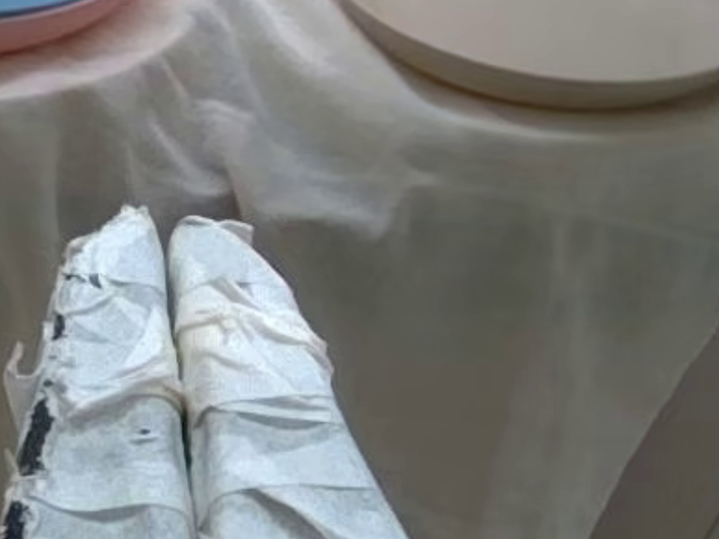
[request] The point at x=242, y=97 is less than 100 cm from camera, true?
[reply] yep
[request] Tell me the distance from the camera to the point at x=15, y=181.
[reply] 45.4 cm
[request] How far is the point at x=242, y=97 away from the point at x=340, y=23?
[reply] 6.5 cm
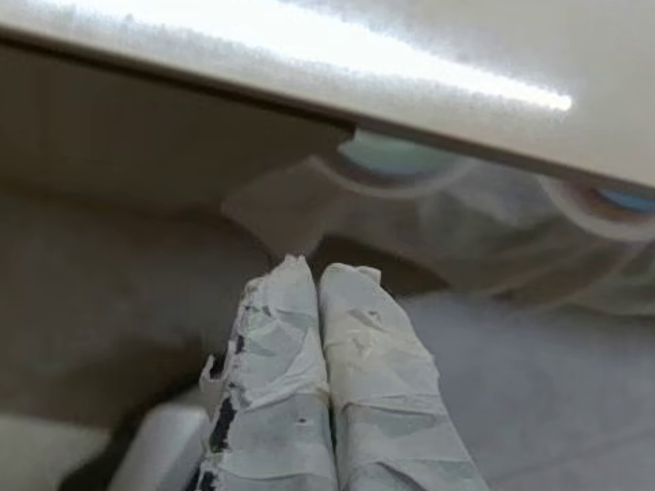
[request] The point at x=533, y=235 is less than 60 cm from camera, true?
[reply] nope
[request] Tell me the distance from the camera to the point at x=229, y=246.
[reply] 130.4 cm
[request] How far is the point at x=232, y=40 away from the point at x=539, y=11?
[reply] 15.1 cm
